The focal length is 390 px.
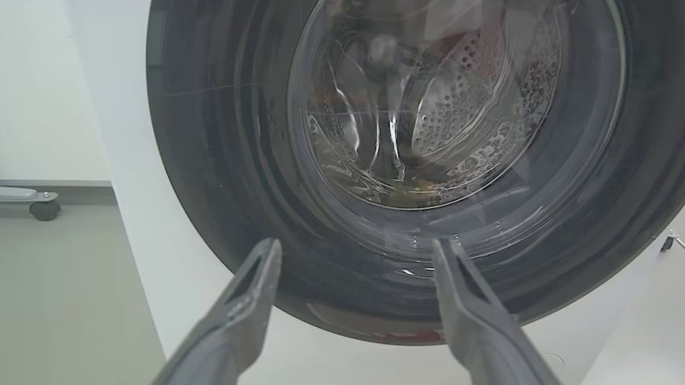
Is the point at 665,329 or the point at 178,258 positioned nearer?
the point at 178,258

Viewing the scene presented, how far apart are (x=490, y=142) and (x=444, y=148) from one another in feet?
0.167

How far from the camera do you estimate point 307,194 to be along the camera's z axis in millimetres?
391

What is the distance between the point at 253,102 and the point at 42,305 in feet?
2.153

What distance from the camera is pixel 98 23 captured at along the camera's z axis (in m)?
0.315

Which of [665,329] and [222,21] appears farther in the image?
[665,329]

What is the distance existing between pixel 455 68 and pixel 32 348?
0.758 m

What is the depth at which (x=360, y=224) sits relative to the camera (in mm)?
421

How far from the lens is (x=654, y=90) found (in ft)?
1.132

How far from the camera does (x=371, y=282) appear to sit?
16.69 inches

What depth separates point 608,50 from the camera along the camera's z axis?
0.352 m

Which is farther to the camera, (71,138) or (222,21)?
(71,138)

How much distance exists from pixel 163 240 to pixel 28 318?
0.473m

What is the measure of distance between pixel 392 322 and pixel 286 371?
0.186 meters

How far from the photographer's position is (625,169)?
14.75 inches

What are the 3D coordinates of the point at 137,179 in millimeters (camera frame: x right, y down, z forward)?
(-196, -13, 379)

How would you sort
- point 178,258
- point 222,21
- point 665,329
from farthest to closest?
point 665,329 → point 178,258 → point 222,21

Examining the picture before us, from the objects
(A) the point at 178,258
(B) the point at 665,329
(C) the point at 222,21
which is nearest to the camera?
(C) the point at 222,21

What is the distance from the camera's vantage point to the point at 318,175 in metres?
0.393

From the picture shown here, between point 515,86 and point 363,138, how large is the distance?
162 mm

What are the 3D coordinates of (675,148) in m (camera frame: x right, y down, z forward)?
(0.319, -0.043, 0.358)

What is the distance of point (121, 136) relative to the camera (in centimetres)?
36.0

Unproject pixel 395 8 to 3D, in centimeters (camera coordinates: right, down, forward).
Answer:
(4.7, -15.9, 35.4)
